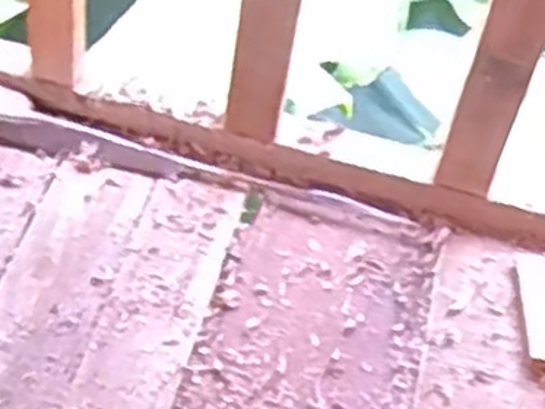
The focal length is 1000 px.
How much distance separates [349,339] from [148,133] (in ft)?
0.912

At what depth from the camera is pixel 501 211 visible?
93.3 cm

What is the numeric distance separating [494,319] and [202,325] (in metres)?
0.252

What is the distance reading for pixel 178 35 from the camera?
178.7cm

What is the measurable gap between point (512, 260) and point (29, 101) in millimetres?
473

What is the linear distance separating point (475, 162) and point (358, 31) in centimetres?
85.4

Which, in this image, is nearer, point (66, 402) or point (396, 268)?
point (66, 402)

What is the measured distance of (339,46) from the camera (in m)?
1.717

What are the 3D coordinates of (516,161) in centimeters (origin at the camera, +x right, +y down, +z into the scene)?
(45.9, -8.1, 194.2)

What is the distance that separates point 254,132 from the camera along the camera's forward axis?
947 mm

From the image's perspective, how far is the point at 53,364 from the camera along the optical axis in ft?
2.611

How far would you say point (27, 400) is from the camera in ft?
2.536

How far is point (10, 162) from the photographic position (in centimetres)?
93.1

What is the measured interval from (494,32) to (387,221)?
20.5cm

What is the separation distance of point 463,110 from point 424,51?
874mm

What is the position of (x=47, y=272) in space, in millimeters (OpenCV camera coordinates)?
(-194, 59, 852)

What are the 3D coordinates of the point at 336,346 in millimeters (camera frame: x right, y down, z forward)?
(53, 119, 841)

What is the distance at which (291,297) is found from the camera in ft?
2.863

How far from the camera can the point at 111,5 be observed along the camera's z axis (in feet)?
5.457

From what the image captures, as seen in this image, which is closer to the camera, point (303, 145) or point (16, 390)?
point (16, 390)

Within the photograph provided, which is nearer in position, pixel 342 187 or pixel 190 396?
pixel 190 396
